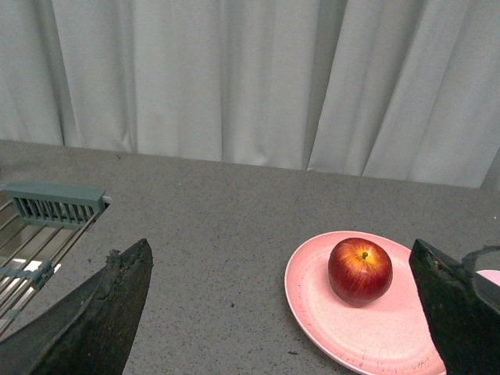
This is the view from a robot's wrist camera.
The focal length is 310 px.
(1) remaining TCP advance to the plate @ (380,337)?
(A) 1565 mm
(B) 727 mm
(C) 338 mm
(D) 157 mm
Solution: D
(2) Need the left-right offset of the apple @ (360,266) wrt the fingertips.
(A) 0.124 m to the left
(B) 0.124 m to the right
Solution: B
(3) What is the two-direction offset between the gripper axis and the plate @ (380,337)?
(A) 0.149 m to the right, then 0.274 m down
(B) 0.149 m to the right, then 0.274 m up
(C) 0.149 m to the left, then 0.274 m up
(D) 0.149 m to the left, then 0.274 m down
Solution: A
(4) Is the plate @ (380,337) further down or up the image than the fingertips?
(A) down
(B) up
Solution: A
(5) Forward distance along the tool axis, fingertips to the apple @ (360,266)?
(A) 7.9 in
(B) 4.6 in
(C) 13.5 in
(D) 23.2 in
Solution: A
